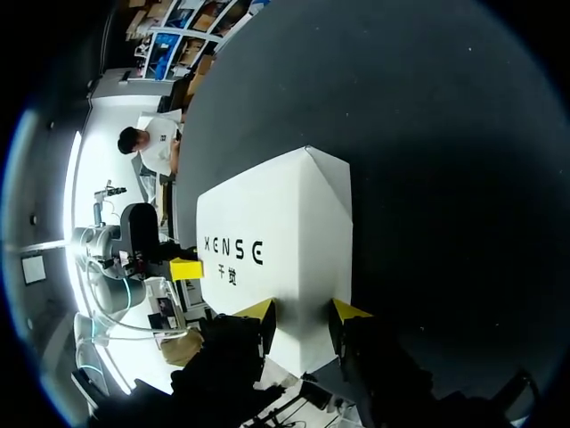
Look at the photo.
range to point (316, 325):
9.9 cm
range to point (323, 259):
10.0 cm
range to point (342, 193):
11.0 cm
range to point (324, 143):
13.2 cm
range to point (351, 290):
12.5 cm
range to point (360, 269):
12.0 cm
